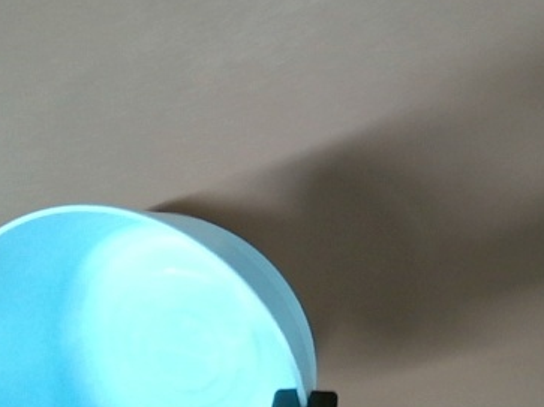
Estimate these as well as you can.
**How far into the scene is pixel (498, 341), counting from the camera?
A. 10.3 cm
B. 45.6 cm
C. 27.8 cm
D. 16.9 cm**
C

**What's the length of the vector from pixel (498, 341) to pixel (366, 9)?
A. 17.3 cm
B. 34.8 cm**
A

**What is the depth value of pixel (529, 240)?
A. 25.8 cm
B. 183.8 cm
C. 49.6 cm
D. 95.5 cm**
A

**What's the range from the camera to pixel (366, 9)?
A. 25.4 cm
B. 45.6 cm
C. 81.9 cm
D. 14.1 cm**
A

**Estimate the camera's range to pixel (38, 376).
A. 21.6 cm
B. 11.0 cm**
A

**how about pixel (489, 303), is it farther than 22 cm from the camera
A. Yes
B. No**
A

